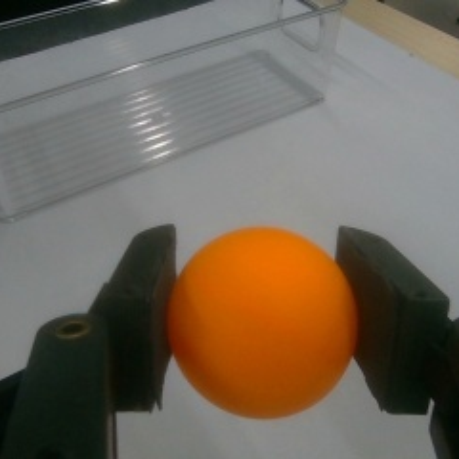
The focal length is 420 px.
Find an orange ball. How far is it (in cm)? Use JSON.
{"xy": [261, 308], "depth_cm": 6.9}
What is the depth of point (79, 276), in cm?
22.6
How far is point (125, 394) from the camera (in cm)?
7.1
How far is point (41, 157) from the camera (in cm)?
28.7
